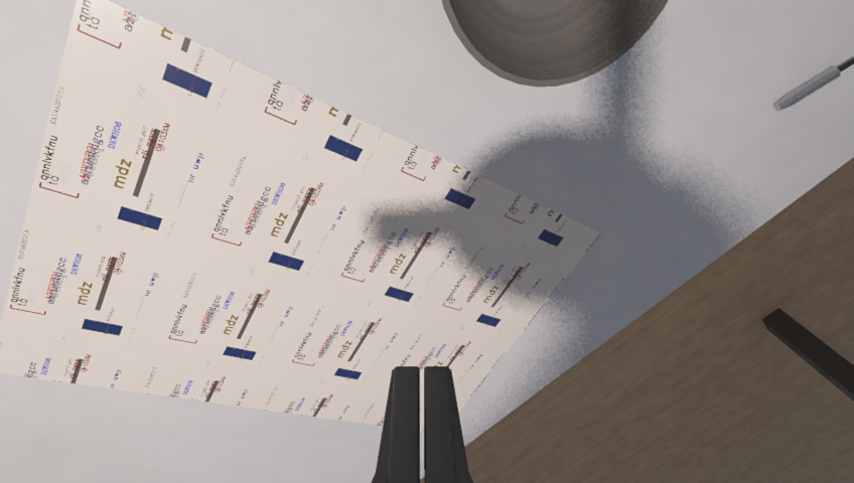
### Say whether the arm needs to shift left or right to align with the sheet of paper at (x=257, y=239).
The sheet of paper at (x=257, y=239)? left.

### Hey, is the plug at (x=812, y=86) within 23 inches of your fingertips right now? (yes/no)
Yes.

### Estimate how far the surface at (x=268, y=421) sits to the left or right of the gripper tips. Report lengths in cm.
My estimate is 10.8 centimeters to the left.

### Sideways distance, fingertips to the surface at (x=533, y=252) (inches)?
It comes to 2.9 inches to the right.

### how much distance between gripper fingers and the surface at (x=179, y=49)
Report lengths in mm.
It measures 173 millimeters.

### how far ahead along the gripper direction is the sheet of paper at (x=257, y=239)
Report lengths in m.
Roughly 0.135 meters.

